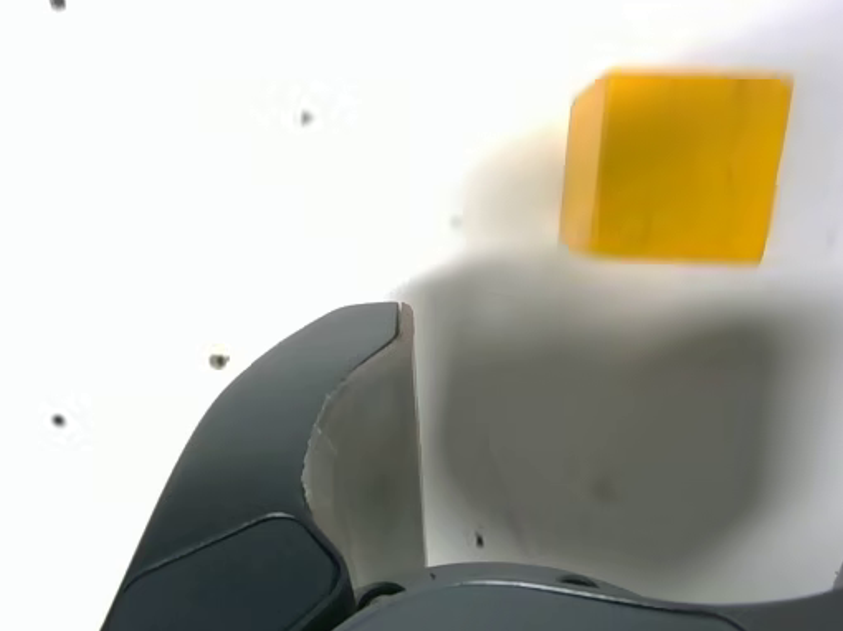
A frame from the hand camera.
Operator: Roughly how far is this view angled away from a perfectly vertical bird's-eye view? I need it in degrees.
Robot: Around 10 deg.
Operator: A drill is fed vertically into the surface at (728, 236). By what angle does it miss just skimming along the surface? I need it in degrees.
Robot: Around 89 deg.
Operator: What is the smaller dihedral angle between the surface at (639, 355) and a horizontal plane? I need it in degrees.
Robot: Around 0 deg.
